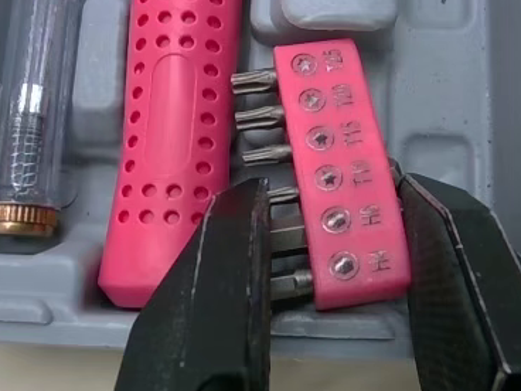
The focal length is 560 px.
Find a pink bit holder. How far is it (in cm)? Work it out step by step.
Pixel: (340, 172)
Endpoints: (321, 41), (365, 302)
Size in pixels = sqrt((365 - 321)^2 + (302 - 41)^2) = 265 px
Physical size: about 4.8 cm
Distance from the camera = focal length * physical size / size in pixels = 560 * 4.8 / 265 = 10.1 cm
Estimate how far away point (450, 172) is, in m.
0.109
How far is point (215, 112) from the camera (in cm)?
10.4
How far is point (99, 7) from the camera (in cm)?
11.0
